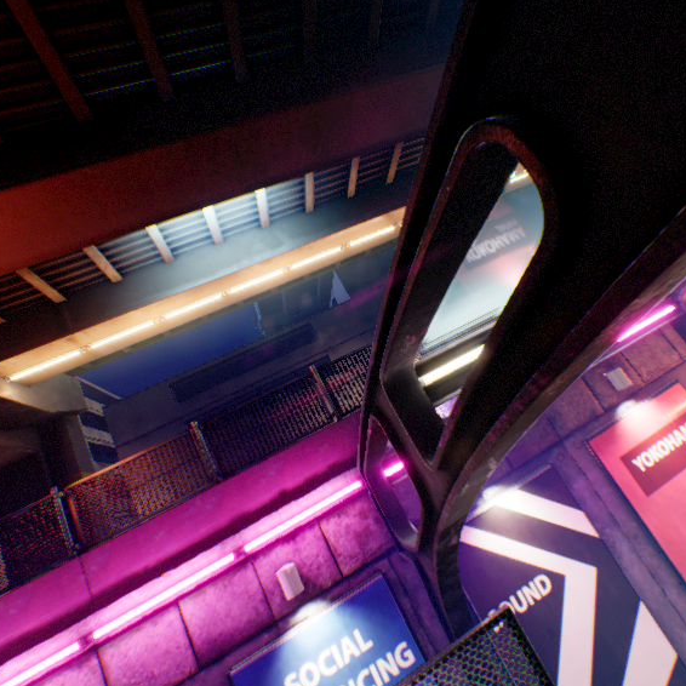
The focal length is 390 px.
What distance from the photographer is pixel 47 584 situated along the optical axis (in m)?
6.04

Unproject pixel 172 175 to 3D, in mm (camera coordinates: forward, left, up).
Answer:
(9004, 3905, 3858)

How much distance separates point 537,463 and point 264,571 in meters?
5.26

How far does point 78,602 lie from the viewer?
5.99 meters

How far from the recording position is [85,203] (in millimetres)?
8582

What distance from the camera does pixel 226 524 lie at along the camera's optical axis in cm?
653

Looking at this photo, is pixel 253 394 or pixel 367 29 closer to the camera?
pixel 367 29

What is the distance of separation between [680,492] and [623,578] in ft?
6.78

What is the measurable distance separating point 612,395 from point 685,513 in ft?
7.76

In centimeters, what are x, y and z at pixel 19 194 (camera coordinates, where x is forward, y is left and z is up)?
(776, 635, 292)

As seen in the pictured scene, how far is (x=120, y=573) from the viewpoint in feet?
20.2

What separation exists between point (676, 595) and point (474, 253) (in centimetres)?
3164

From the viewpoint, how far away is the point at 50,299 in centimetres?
1259

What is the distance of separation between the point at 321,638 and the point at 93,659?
3.32 meters

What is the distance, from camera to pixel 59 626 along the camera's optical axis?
5.87 m

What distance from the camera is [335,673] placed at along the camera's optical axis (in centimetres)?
580

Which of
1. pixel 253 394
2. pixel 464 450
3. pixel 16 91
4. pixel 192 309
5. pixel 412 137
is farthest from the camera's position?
pixel 253 394

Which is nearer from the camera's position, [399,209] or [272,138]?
[272,138]

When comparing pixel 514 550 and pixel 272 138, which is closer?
pixel 514 550

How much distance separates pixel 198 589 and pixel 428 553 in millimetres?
3928

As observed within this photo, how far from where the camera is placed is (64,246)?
9310mm

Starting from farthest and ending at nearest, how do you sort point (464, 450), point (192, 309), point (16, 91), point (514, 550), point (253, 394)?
point (253, 394)
point (192, 309)
point (16, 91)
point (514, 550)
point (464, 450)

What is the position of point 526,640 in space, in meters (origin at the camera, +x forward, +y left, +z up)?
(2.78, -1.33, -2.16)
